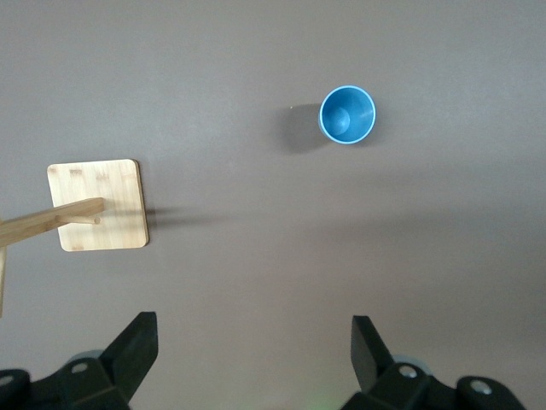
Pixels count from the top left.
Looking through the camera, the cup near (347, 115) is about 558 millimetres away.
Seen from the camera, pixel (464, 289) lies at a depth of 615 millimetres.
The image puts pixel (531, 362) at a depth of 638 millimetres.
Pixel (255, 83) appears at a camera distance of 556 millimetres.
The scene depth at pixel (297, 76) is 553 millimetres.
In this image, the depth of pixel (315, 277) is roughly 616 millimetres.
The estimated distance from pixel (347, 197) to the cup near (347, 115) is 141 millimetres.
In this image, the depth of pixel (512, 351) is roughly 635 millimetres.
